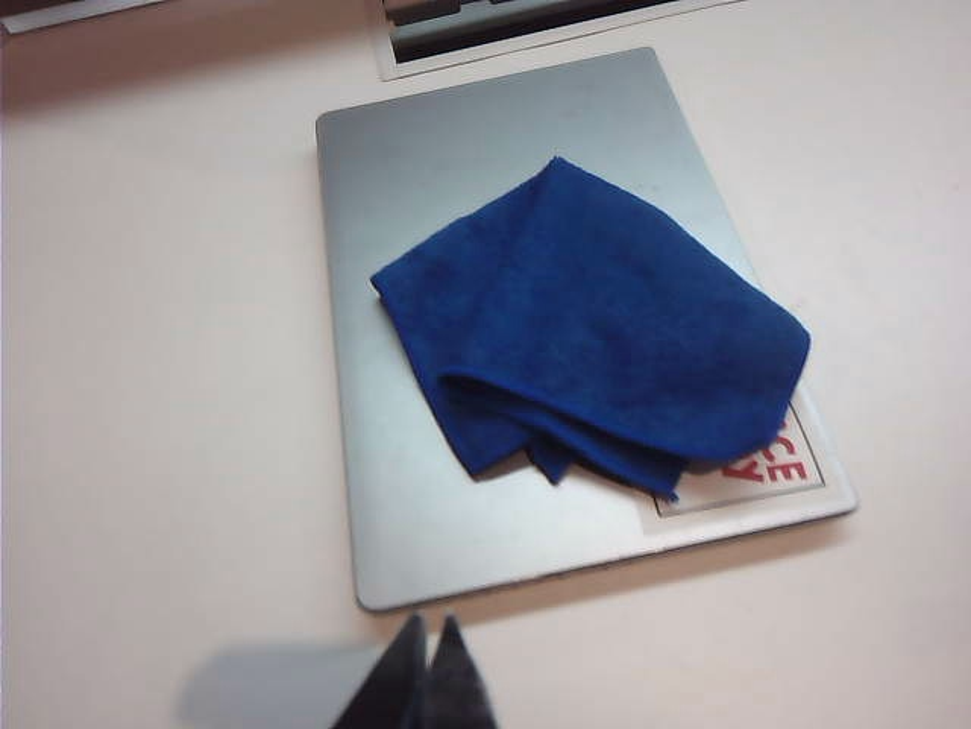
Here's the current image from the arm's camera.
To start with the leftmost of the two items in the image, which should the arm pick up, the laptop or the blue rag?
the laptop
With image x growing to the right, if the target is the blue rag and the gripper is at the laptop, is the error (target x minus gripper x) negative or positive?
positive
